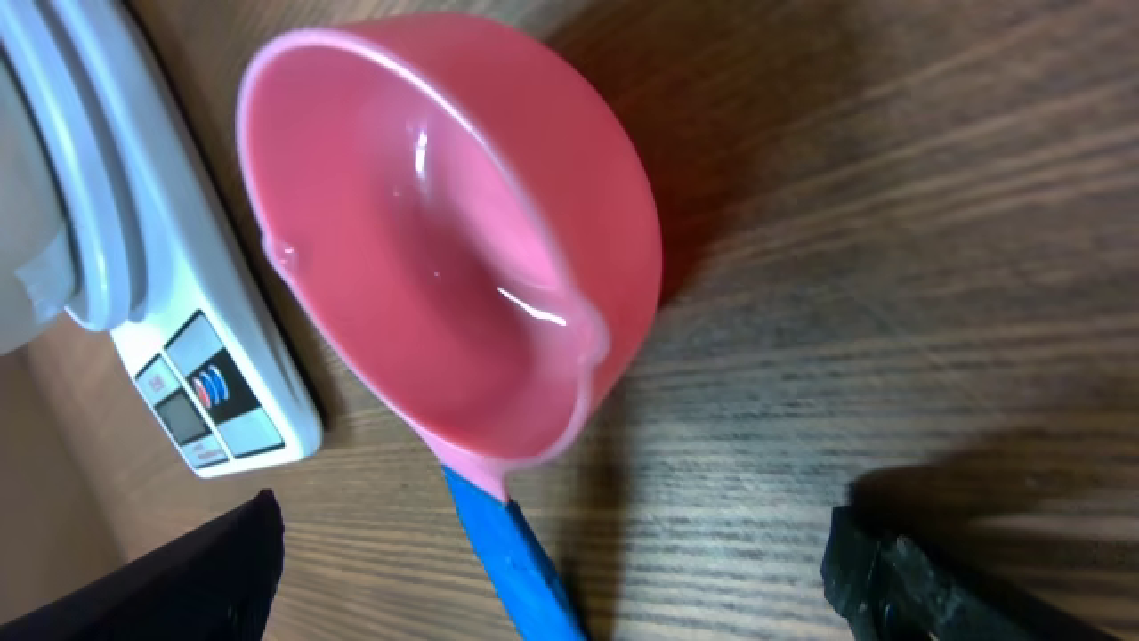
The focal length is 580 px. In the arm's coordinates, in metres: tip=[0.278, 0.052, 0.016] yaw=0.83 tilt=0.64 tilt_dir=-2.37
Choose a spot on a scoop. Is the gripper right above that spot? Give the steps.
Scoop: at (449, 184)
Going straight down, the gripper lands at: (654, 444)
Error right in the image: about -0.042 m
Error up in the image: about 0.049 m
Image right, in the arm's axes = (cos(yaw), sin(yaw)) = (cos(0.83), sin(0.83)) = (0.675, 0.738)
Image up, in the arm's axes = (-sin(yaw), cos(yaw)) = (-0.738, 0.675)
Move = error right * image right + error up * image up = -0.042 * (0.675, 0.738) + 0.049 * (-0.738, 0.675) = (-0.065, 0.002) m
New position = tip + move = (0.278, 0.052) + (-0.065, 0.002) = (0.213, 0.054) m
Length of the move = sqrt((-0.065)^2 + 0.002^2) = 0.065 m
Lined up (within 0.02 m)? 0.065 >= 0.02, so no
